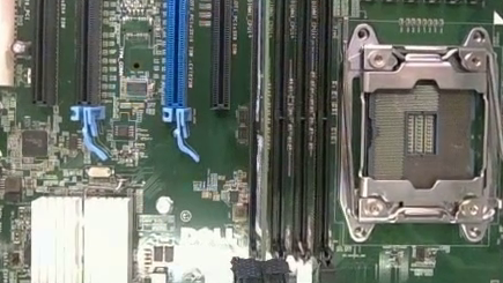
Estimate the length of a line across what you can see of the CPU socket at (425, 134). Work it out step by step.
True span ≈ 8.3 cm
Edge pixels: (425, 221), (427, 46)
Apparent span = √((427 - 425)² + (221 - 46)²) = 175 px
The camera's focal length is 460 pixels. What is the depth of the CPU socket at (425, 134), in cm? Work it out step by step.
Depth = focal length · true span / apparent span = 460 · 8.3 / 175 = 21.8 cm
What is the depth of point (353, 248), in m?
0.22
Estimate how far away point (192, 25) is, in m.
0.21
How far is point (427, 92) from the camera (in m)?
0.21
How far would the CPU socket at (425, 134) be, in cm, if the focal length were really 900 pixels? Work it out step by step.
Depth = focal length · true span / apparent span = 900 · 8.3 / 175 = 42.7 cm
